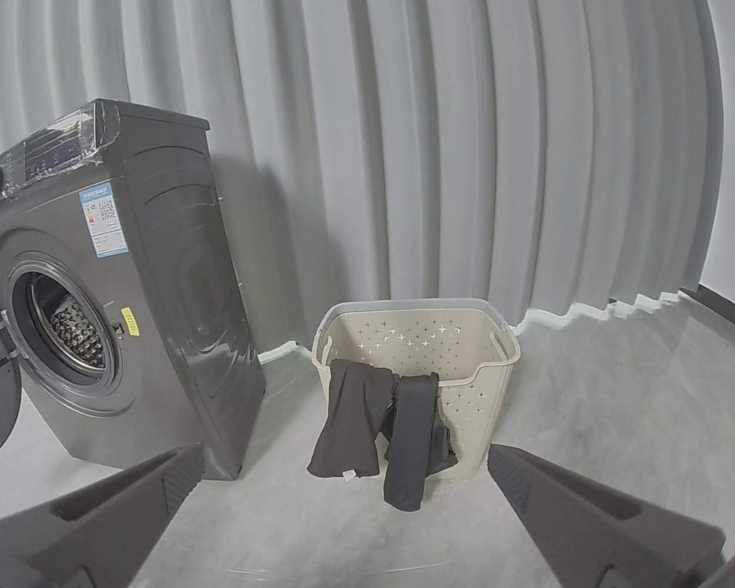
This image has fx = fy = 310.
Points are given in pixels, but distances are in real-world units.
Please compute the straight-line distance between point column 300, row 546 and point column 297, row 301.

~751 millimeters

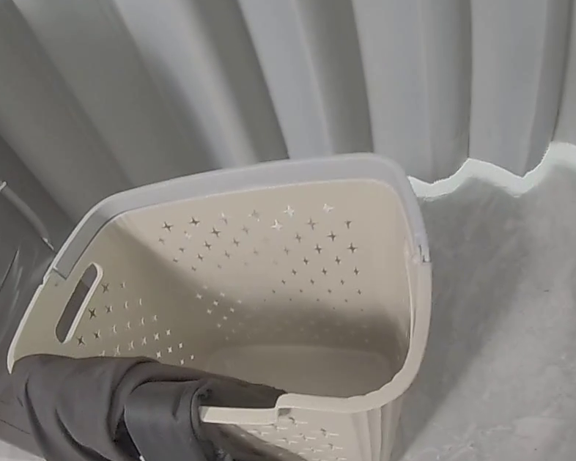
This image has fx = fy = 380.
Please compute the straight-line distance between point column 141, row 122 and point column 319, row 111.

~346 millimeters

